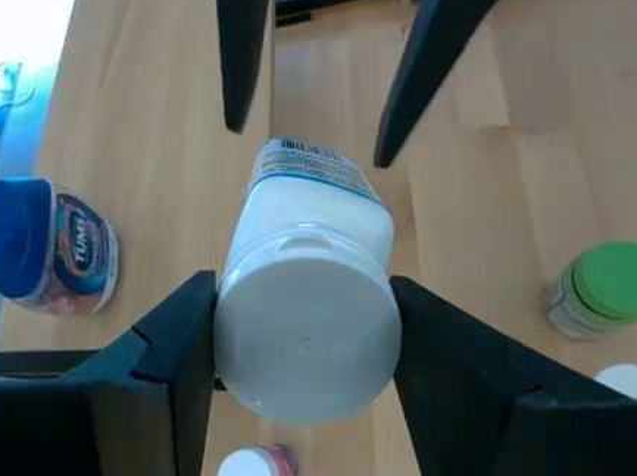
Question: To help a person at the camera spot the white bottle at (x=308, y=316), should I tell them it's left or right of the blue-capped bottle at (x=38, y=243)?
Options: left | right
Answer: right

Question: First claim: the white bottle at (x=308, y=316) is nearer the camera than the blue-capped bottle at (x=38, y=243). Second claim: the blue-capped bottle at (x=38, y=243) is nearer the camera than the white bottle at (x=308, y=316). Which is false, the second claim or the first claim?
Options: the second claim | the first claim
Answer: the second claim

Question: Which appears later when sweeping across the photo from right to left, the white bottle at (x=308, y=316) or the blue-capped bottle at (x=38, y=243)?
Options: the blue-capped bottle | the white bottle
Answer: the blue-capped bottle

